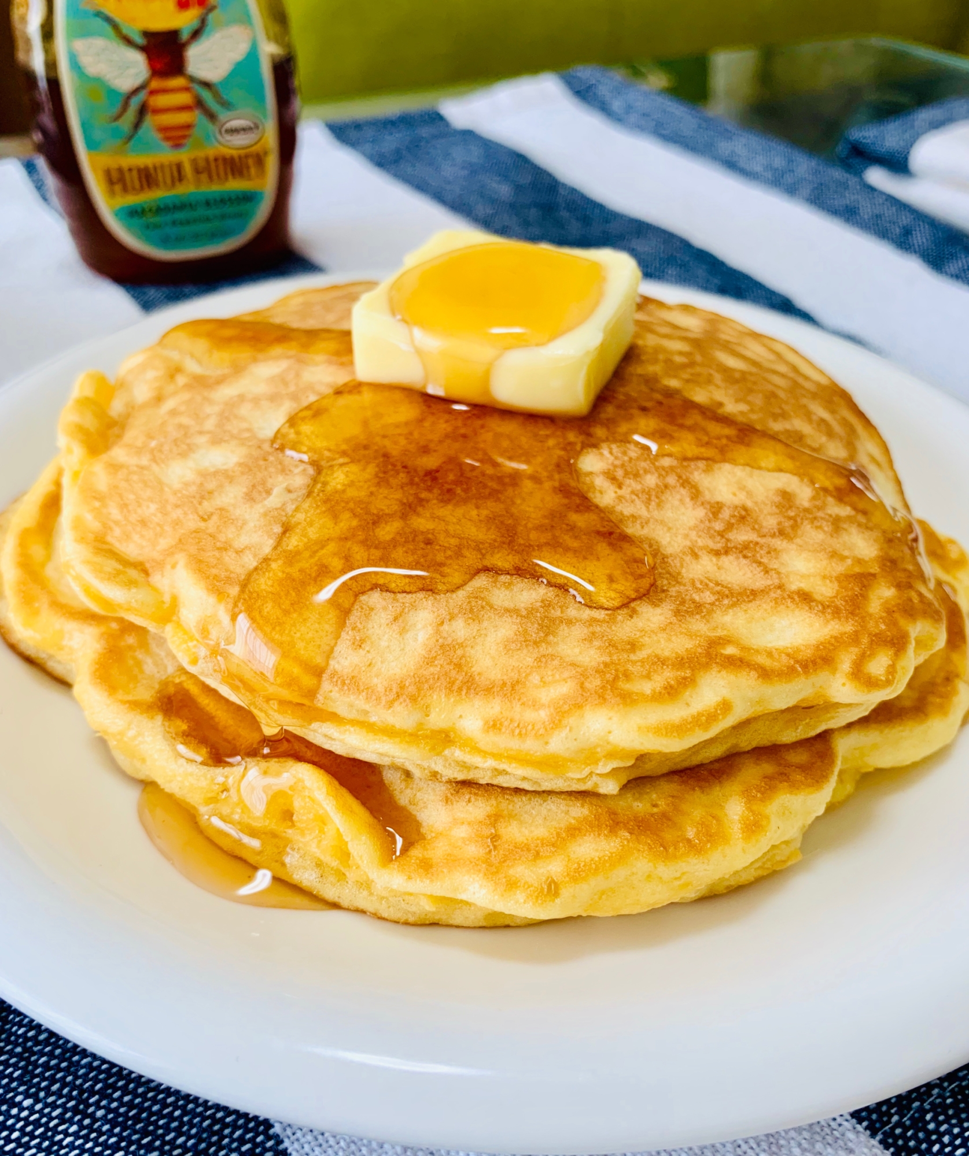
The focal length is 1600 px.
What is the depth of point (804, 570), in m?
0.26
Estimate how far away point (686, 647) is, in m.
0.24
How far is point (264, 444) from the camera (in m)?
0.28
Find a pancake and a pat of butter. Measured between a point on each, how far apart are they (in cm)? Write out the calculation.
Pancake: pixel (490, 632), depth ≈ 24.4 cm
Pat of butter: pixel (498, 322), depth ≈ 27.9 cm
Difference across the image ≈ 5.3 cm
Depth difference = 27.9 − 24.4 = 3.5 cm
Distance = √(difference across the image² + depth difference²) = √(5.3² + 3.5²) = 6.4 cm
